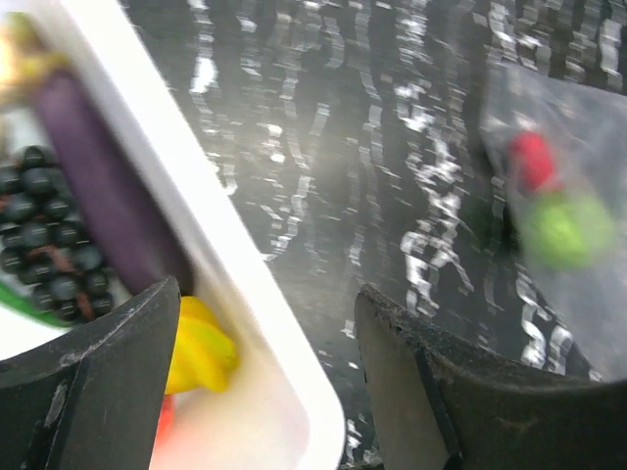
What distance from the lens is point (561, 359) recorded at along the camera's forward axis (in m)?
0.48

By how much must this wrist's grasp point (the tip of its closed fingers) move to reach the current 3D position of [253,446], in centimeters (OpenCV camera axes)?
(-1.7, 9.9, 8.6)

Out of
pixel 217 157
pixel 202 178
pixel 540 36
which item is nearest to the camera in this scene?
pixel 202 178

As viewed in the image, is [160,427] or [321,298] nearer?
[160,427]

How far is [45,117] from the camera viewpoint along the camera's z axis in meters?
0.24

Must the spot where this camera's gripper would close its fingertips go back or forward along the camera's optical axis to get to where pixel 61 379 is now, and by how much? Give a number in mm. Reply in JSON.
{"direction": "back", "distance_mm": 83}

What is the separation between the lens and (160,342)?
12.2 centimetres

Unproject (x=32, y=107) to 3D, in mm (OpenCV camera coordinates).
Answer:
(-171, -78, 241)

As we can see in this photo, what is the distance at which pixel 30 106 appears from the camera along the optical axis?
243mm

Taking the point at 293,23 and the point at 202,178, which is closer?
the point at 202,178

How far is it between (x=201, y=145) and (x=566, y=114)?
371 millimetres

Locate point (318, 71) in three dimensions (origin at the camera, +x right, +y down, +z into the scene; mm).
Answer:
(4, -134, 350)

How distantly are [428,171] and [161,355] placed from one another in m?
0.33

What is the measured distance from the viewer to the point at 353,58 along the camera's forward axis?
361 mm

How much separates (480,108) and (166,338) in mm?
382

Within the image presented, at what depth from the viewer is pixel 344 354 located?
381 mm

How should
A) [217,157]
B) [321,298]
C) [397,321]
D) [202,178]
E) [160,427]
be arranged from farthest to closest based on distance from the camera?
[321,298]
[217,157]
[160,427]
[202,178]
[397,321]

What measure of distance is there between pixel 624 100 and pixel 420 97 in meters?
0.25

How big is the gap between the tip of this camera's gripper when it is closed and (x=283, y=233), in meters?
0.20

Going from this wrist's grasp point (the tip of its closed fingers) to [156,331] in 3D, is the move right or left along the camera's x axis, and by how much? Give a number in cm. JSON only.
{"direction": "left", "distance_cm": 2.8}

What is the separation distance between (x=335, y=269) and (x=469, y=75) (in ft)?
0.72

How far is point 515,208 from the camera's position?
0.44 m

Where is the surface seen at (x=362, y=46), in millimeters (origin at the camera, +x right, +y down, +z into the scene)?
(41, -159, 363)

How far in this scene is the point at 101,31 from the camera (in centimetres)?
16.0

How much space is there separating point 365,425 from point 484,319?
0.16 metres

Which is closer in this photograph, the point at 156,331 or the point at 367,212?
the point at 156,331

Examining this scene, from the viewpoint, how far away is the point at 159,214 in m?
0.27
